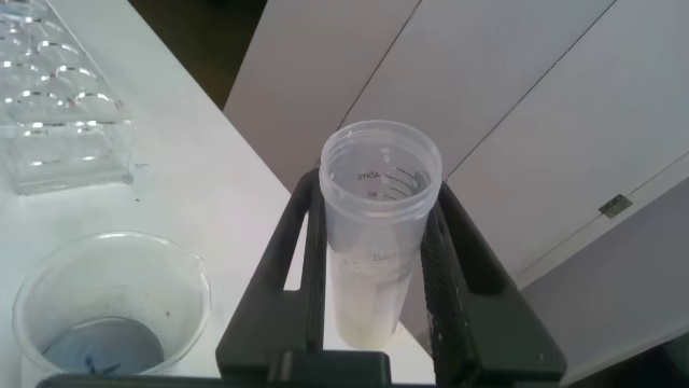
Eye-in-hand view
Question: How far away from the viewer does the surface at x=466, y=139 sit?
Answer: Approx. 1008 mm

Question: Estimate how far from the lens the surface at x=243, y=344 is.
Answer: Approx. 66 mm

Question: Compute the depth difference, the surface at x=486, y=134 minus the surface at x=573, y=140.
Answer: Approx. 243 mm

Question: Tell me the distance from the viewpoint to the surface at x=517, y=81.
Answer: Approx. 899 mm

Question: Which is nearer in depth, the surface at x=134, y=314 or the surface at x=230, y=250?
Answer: The surface at x=134, y=314

